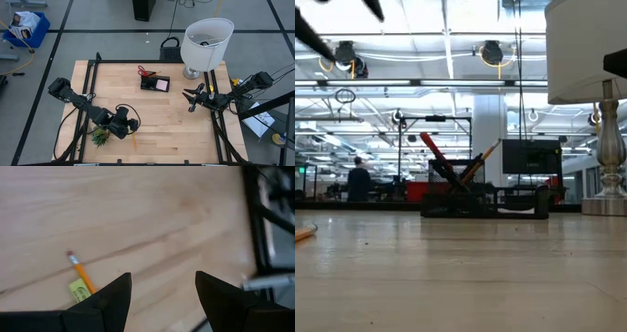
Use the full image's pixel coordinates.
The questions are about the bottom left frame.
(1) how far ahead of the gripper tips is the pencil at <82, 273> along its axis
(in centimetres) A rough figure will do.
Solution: About 9 centimetres.
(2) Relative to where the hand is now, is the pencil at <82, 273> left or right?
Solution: Left.
